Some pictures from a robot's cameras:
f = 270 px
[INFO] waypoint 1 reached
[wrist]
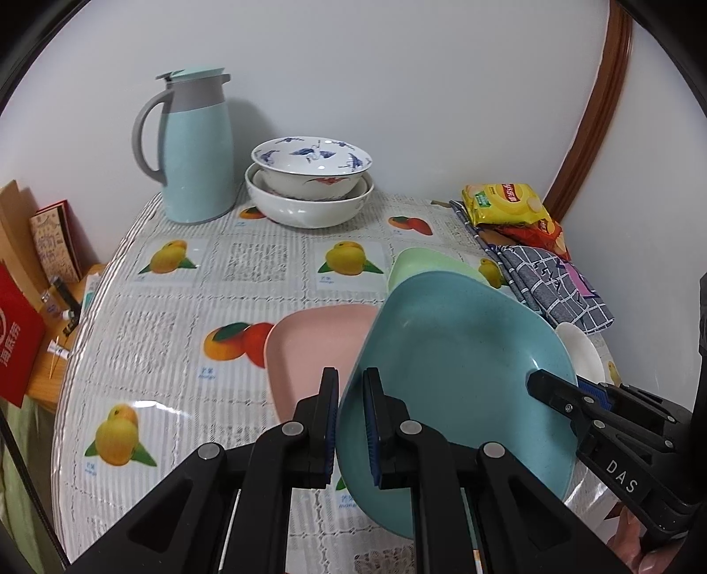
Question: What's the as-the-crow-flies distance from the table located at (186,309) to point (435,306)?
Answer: 25.6 cm

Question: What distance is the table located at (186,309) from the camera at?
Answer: 26.4 cm

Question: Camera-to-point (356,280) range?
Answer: 33.8 cm

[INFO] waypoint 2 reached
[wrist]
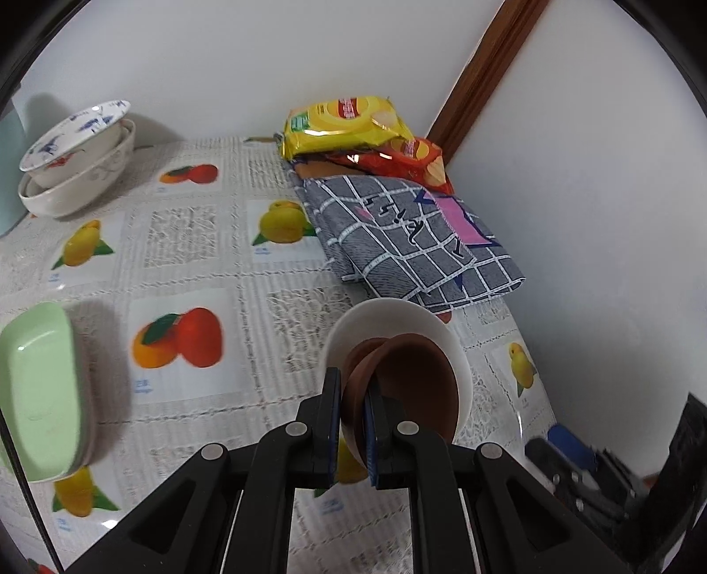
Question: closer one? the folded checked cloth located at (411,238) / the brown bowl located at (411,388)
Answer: The brown bowl

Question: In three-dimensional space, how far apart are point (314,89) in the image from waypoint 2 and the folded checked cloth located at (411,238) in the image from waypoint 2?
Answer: 32.6 cm

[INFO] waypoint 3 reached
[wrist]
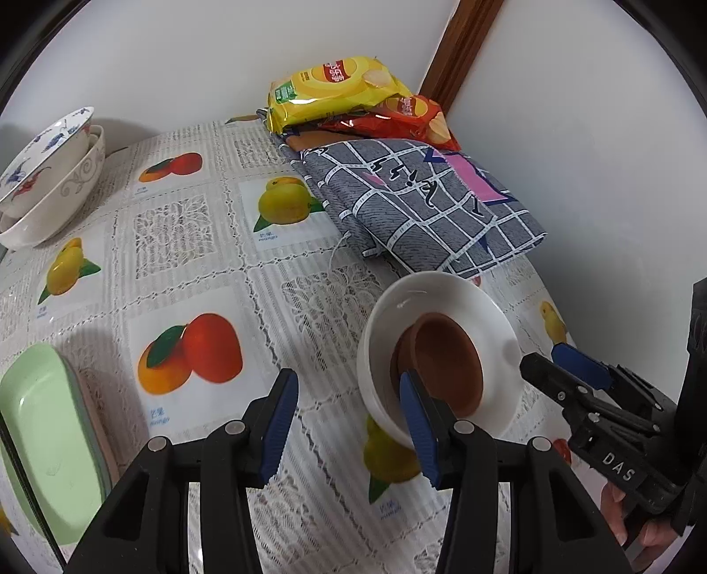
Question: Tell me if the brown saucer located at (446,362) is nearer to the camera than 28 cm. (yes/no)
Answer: Yes

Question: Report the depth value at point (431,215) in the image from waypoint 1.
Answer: 49.5 cm

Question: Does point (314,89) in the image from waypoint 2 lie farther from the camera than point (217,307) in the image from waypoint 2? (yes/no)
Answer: Yes

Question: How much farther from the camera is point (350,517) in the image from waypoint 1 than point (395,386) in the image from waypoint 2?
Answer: 4.0 cm

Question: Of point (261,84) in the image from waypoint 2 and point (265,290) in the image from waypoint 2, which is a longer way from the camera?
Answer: Point (261,84) in the image from waypoint 2

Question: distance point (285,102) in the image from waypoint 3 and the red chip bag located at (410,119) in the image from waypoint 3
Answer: 17.2 cm

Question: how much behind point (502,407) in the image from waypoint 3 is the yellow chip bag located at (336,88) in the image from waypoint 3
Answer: 9.8 cm

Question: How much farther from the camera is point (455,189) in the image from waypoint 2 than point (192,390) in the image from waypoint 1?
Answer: 33.3 cm

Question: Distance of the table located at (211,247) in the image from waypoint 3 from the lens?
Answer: 20.8 cm

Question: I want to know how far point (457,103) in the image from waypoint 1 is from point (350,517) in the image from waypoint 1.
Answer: 65.0 cm

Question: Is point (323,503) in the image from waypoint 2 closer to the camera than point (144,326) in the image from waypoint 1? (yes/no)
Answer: Yes

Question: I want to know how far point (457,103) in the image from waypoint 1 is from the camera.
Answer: 39.3 cm

